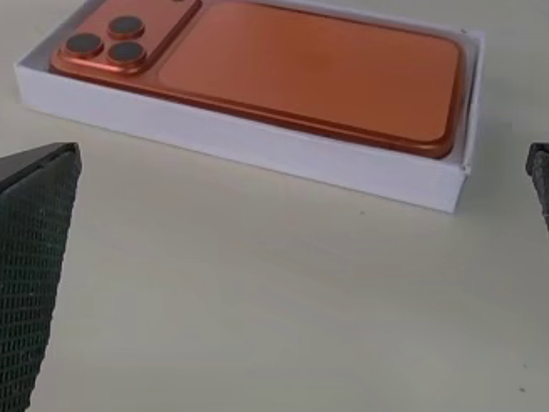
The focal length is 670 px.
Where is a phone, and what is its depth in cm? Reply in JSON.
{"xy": [335, 77], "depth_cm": 25.2}
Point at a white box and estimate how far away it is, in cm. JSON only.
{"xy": [390, 175], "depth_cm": 22.4}
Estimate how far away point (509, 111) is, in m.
0.273
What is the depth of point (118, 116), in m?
0.254
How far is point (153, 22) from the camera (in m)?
0.281
